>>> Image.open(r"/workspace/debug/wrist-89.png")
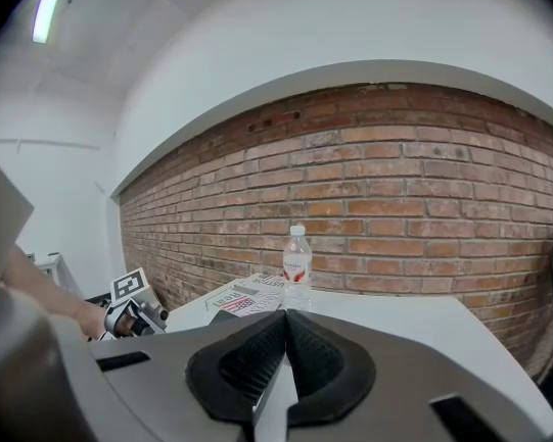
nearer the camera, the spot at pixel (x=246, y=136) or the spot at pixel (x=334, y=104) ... The spot at pixel (x=334, y=104)
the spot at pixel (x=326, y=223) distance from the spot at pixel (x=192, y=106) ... 74 centimetres
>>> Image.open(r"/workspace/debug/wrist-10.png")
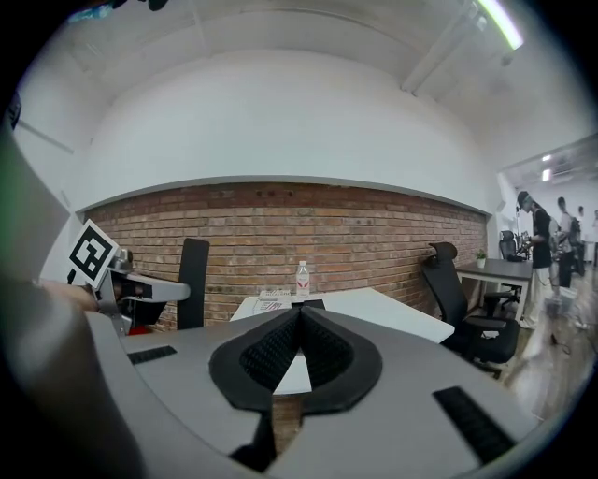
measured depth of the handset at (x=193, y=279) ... 20 centimetres
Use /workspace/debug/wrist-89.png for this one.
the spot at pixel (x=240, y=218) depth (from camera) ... 63 centimetres
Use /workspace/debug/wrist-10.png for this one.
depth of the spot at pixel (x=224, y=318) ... 78 centimetres
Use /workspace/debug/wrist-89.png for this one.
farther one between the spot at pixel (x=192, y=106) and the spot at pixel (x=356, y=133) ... The spot at pixel (x=192, y=106)
